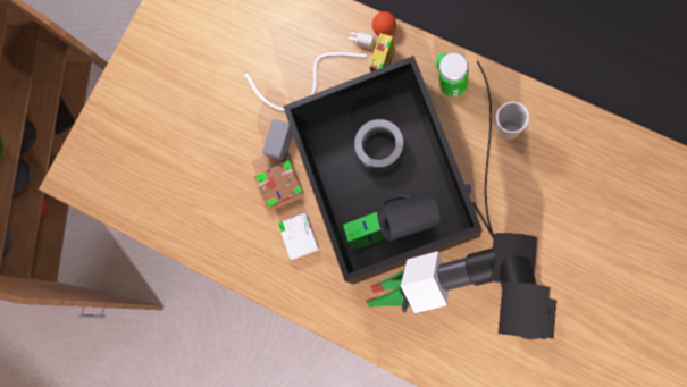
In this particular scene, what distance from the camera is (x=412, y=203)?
55.25 inches

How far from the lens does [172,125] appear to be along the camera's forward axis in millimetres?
1669

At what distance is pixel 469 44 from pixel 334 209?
87.9 centimetres

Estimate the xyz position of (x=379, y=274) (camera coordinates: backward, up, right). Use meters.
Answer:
(-1.513, -0.177, 0.080)

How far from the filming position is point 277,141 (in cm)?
156.6

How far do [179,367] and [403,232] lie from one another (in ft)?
3.65

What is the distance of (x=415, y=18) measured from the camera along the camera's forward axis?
2186 millimetres

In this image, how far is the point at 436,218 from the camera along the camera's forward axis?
141.0 cm

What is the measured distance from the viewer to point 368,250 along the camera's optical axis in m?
1.54

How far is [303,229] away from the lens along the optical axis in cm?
154.5

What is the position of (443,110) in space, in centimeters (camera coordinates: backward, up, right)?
(-157.2, 18.8, 22.7)

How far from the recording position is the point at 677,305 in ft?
4.64

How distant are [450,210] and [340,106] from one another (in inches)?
13.53

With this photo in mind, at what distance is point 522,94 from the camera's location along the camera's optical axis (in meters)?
1.55

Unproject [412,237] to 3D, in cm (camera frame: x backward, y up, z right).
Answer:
(-152.6, -9.8, 15.4)

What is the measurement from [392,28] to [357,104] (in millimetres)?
188

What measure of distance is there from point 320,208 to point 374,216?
129mm
